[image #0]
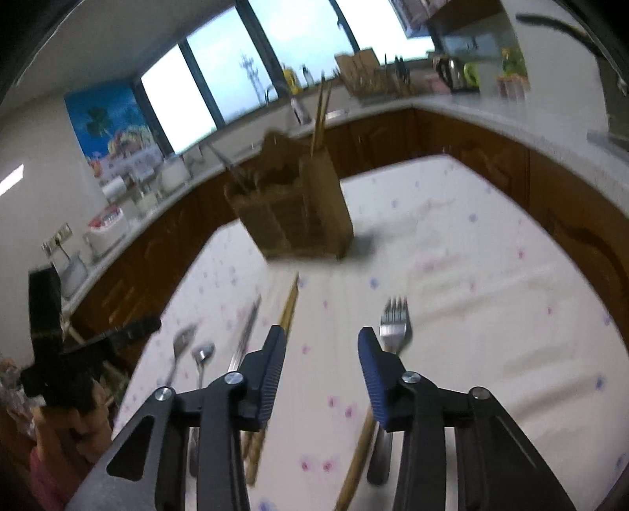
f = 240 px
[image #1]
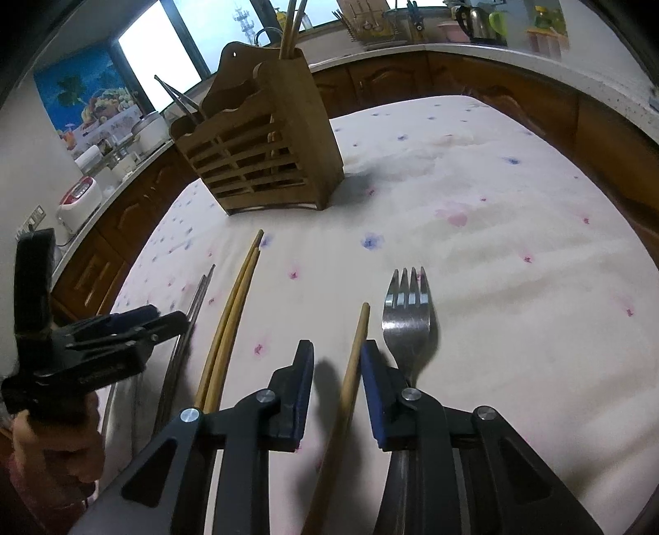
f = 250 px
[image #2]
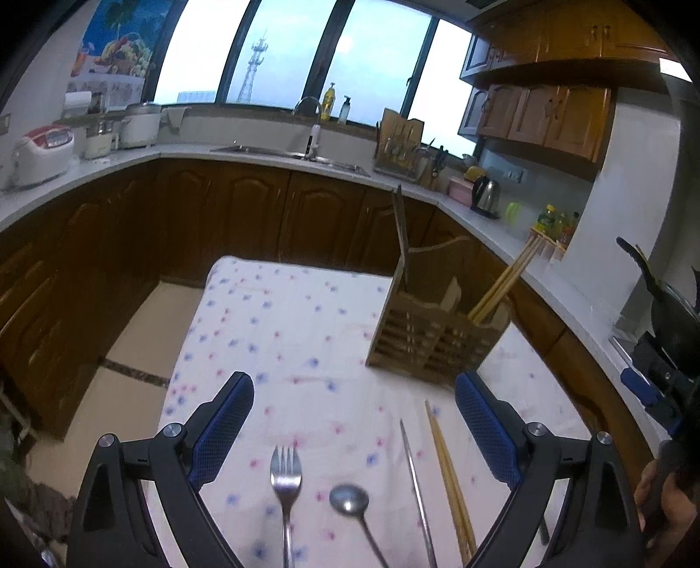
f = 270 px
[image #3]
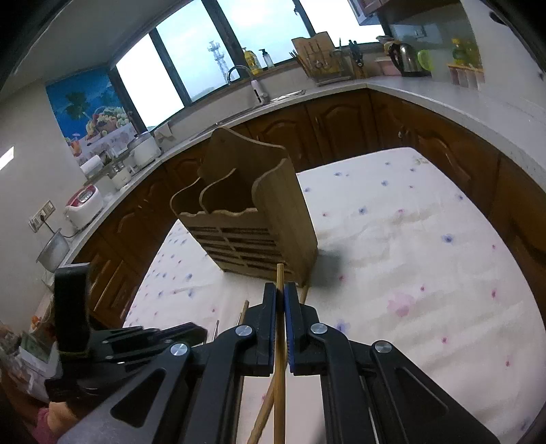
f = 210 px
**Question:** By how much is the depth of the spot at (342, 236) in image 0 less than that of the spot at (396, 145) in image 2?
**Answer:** 107.9 cm

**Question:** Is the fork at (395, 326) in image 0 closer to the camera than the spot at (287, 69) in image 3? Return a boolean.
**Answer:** True

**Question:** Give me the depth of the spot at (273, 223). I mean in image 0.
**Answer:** 32.5 cm

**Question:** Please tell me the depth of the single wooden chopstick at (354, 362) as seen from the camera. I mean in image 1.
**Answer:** 12.5 cm

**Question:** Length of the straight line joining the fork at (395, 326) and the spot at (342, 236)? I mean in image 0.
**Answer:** 14.9 cm

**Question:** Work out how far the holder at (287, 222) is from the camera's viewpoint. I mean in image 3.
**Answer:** 20.0 cm

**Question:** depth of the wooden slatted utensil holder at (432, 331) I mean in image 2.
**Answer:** 30.1 cm

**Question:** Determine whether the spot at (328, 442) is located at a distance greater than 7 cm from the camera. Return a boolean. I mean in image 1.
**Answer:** True

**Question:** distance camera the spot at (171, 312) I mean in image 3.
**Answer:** 28.8 cm

